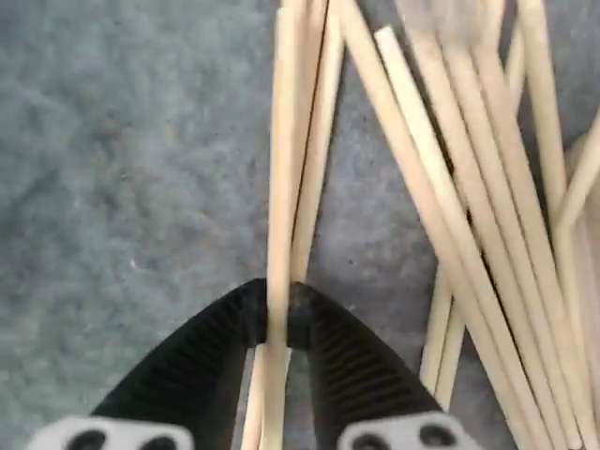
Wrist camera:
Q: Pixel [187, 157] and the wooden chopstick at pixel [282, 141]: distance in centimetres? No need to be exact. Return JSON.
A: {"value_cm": 3}
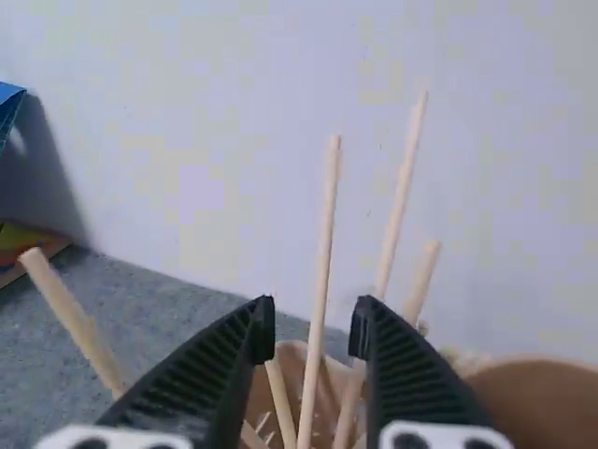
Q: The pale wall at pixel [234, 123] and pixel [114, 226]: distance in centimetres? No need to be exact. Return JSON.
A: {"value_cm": 22}
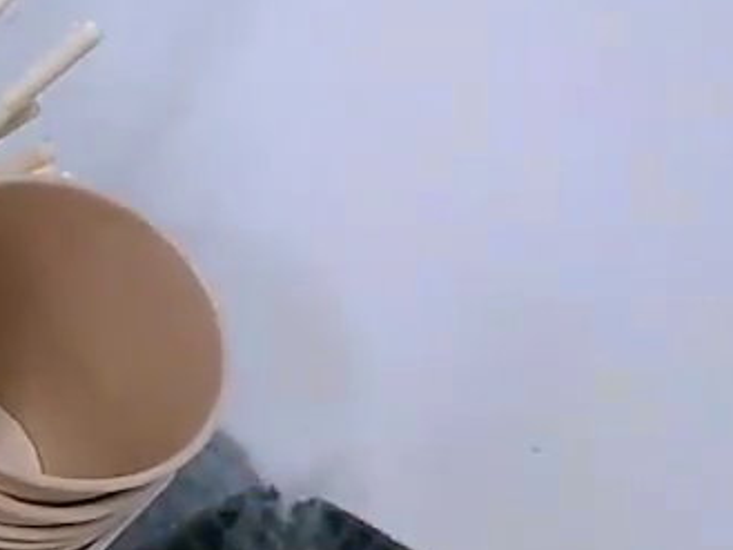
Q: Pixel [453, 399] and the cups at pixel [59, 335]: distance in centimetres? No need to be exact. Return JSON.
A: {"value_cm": 21}
